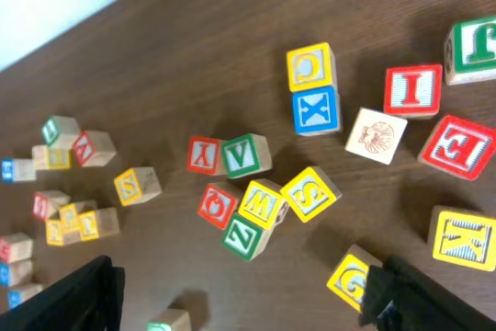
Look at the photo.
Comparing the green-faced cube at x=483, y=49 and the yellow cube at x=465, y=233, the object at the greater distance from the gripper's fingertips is the green-faced cube.
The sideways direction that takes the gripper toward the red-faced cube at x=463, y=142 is right.
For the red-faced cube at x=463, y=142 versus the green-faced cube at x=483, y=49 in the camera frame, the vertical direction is down.
